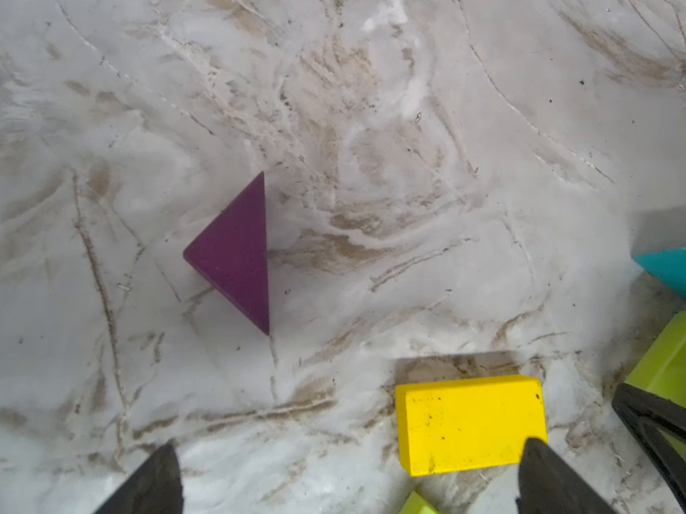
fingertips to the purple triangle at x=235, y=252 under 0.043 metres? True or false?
false
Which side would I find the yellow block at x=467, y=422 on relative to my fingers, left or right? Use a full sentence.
Relative to my fingers, the yellow block at x=467, y=422 is on my right.
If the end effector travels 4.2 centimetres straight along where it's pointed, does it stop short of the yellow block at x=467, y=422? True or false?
true
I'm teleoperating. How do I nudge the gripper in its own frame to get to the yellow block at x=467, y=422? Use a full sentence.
The fingertips will meet the yellow block at x=467, y=422 after a gripper-frame move of 0.048 metres right, 0.053 metres down and 0.054 metres forward.
